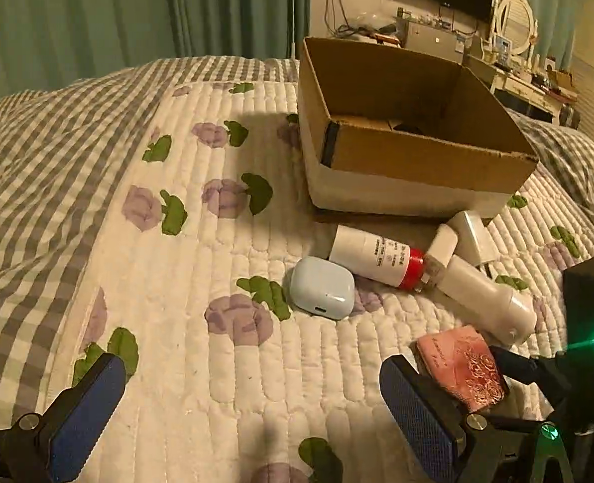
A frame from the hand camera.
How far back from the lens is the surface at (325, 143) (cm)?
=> In this image, the depth of the surface at (325, 143) is roughly 21.0 centimeters.
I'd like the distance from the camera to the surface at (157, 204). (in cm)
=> The distance between the lens and the surface at (157, 204) is 21.7 centimeters.
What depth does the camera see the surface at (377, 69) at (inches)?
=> Relative to the camera, the surface at (377, 69) sits at a depth of 12.9 inches.
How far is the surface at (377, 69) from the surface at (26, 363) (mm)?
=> The distance of the surface at (377, 69) from the surface at (26, 363) is about 418 millimeters.
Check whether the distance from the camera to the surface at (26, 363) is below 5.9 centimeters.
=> No.
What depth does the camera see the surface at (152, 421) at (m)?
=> The surface at (152, 421) is at a depth of 0.124 meters.
